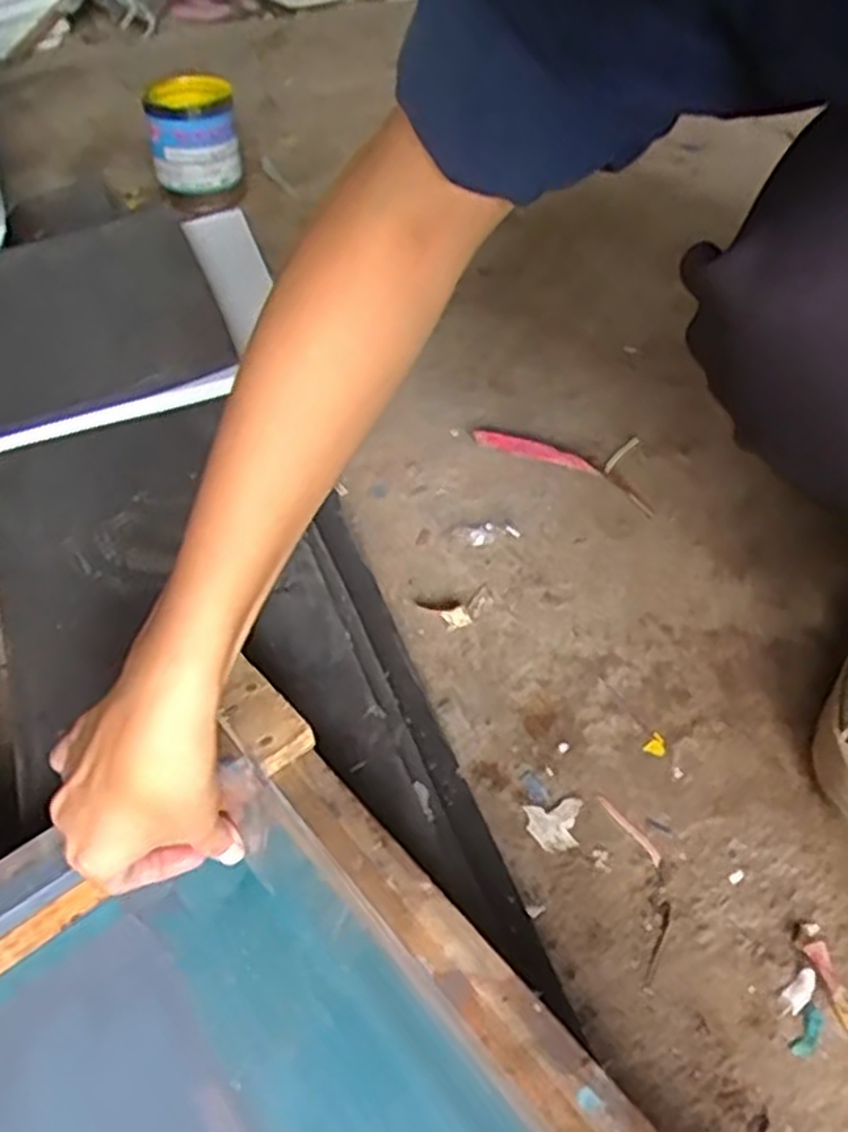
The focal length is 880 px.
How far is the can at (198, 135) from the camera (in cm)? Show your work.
Edges: (190, 72), (190, 197)
True size ≈ 16.2 cm
Apparent size = 197 - 72 = 125 px
Depth = focal length * true size / apparent size = 880 * 16.2 / 125 = 114.0 cm
